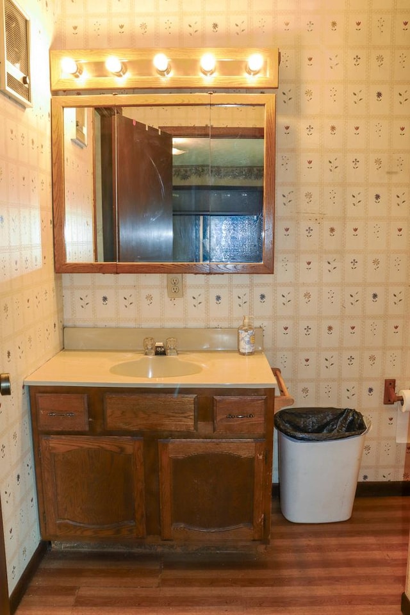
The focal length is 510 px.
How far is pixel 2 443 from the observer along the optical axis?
1.70m

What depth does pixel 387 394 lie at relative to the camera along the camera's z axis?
8.11ft

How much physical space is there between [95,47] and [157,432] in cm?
169

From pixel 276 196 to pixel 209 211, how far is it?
34 cm

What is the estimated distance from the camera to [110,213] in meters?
2.27

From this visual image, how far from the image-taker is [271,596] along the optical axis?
1.87 m

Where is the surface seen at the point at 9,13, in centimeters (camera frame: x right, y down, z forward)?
(-65, -98, 170)

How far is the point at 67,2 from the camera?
2244 mm

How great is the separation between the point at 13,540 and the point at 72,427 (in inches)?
16.9

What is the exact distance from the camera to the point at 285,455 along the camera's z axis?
229 cm

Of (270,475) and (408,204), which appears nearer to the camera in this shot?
(270,475)

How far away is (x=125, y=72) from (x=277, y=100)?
68 centimetres

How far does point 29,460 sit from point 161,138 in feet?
4.72

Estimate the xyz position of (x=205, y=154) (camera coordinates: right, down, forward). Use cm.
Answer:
(0, -67, 222)

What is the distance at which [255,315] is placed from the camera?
2426 millimetres

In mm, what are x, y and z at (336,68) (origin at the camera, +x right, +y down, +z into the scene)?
(588, -1065, 2279)

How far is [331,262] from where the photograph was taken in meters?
2.39

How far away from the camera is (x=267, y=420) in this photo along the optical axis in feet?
6.39

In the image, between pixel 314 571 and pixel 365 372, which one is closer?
pixel 314 571

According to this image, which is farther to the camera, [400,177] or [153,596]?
[400,177]

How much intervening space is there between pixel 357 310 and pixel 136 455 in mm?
1219
